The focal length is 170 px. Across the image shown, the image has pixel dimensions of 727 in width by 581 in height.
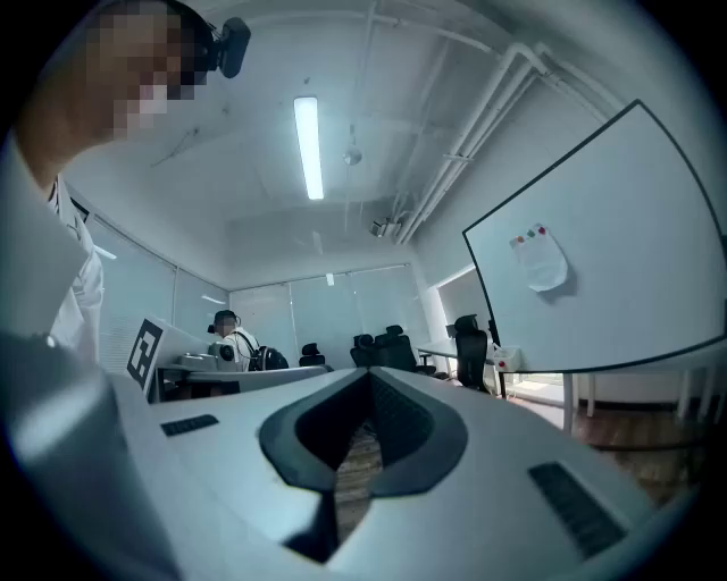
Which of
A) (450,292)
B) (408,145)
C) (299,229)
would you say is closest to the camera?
(408,145)

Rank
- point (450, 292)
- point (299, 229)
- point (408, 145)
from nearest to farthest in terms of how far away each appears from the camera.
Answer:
point (408, 145) < point (450, 292) < point (299, 229)

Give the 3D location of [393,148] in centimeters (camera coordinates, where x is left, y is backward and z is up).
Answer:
(-37.2, -210.2, 204.3)

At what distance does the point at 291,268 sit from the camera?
2.937 meters

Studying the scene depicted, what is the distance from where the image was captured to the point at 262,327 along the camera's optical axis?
8.631ft

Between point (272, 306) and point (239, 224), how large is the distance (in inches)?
76.34

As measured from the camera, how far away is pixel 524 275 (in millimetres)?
658

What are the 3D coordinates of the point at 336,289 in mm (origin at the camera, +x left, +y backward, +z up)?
(553, -2980, -54)

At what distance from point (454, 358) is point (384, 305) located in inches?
60.56

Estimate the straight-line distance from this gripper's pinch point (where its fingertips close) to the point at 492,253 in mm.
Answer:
1009

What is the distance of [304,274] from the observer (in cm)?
295.6

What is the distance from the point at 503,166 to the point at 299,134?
1.944 metres

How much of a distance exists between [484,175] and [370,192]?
200.3 cm

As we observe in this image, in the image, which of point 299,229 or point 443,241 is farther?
point 299,229

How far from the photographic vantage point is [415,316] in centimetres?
307.0

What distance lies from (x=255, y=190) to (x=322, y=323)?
249.8cm

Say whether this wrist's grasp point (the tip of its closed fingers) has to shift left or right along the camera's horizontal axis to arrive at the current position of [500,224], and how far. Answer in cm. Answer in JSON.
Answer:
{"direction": "right", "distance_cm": 69.4}

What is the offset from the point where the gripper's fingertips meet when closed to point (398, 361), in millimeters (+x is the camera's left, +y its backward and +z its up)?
(-394, -1992, -914)

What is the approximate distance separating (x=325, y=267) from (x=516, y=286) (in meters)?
2.812

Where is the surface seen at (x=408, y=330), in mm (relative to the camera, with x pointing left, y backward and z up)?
(-722, -2988, -792)

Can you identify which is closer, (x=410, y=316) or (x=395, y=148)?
(x=395, y=148)

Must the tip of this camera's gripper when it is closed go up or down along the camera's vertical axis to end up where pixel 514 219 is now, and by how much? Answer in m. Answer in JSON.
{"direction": "up", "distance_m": 0.385}

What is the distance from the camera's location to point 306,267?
298.8cm

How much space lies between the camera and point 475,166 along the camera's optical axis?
5.133 ft

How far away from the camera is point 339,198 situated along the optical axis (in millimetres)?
2965

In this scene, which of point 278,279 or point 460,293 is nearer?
point 460,293

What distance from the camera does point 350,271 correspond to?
3088 millimetres
